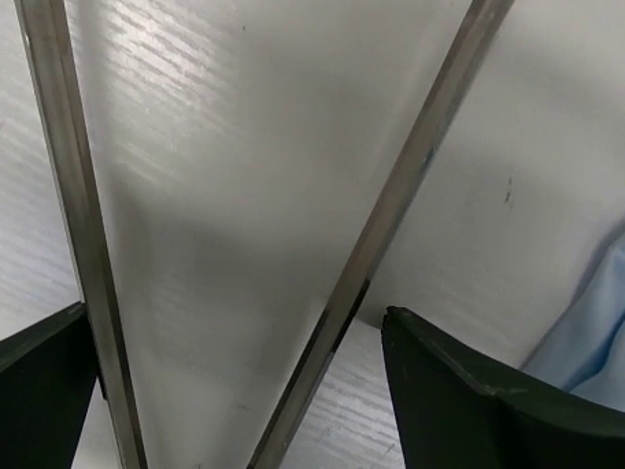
- Give the lateral move that would center the gripper on the blue cloth at (622, 350). In inches, please. Tell me briefly.
- My estimate is 3.9 inches to the right.
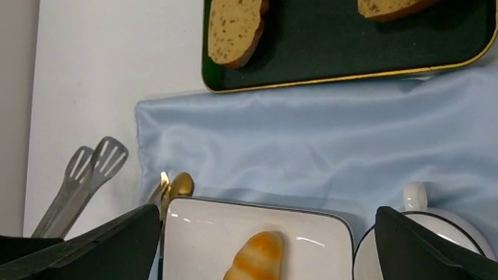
- Give the lateral move that would center the gripper on the bread at (238, 5). In inches, please. Tell me briefly.
- My estimate is 1.7 inches to the left.
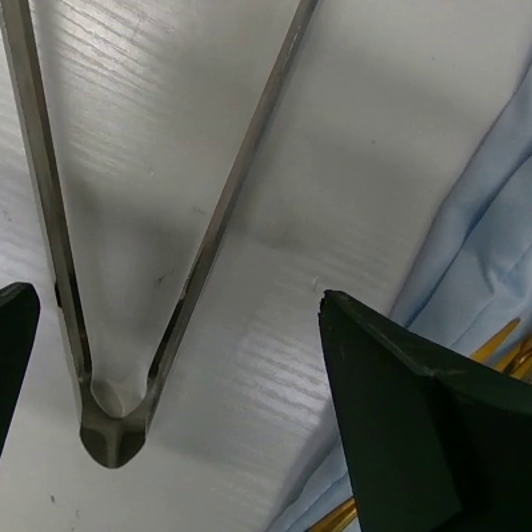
- Give the lateral move that would center the gripper on the blue cloth at (526, 232). In inches, please. Tell me briefly.
- My estimate is 3.9 inches to the right.
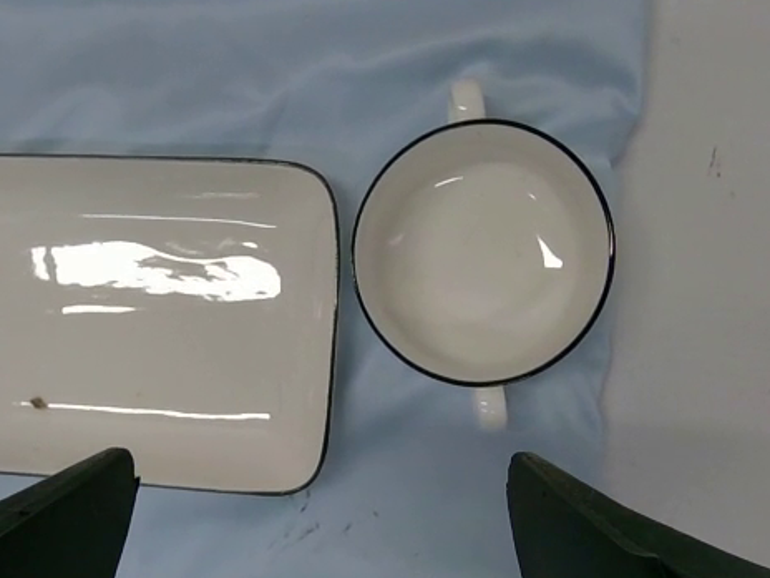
- Give the lateral move that would center the gripper on the white rectangular plate at (47, 311). In inches, please. Tell me briefly.
- My estimate is 5.7 inches to the left.
